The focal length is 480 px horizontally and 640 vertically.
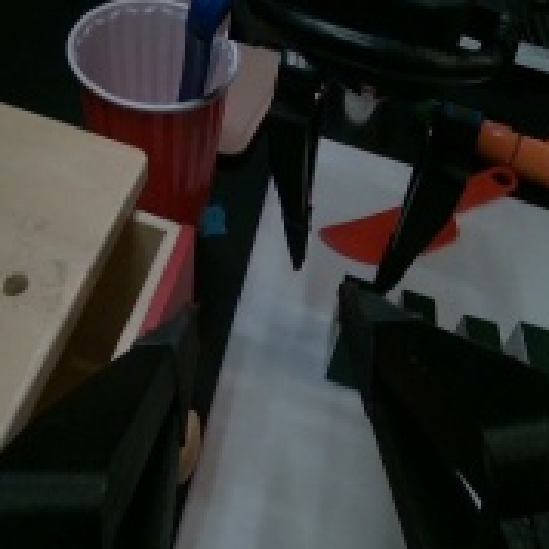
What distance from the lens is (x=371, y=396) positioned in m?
0.126

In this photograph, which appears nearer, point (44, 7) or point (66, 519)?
point (66, 519)

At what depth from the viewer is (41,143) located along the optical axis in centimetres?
19.6

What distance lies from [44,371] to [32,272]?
0.095ft

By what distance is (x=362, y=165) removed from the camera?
1.333 ft

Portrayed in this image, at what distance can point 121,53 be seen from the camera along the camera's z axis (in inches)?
10.90

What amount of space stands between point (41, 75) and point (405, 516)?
0.423 m

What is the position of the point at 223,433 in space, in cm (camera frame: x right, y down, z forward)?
(-2.7, 6.4, 25.8)

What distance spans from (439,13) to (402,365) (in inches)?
3.58

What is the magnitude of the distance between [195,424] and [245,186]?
0.204m

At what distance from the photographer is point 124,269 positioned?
21.3 centimetres

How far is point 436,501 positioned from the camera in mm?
109

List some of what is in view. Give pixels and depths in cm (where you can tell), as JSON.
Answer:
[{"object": "red cup", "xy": [158, 78], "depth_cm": 29.4}, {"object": "red knife", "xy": [427, 226], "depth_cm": 22.6}, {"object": "roll", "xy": [417, 306]}]

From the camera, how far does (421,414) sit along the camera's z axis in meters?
0.097

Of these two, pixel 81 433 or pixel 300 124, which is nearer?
pixel 81 433

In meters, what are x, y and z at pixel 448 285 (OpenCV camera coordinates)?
(0.125, 0.006, 0.345)

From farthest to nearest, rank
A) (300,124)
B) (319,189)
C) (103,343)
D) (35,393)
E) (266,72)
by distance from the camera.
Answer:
(266,72)
(319,189)
(103,343)
(300,124)
(35,393)

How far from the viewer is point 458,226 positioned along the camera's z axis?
1.250 feet
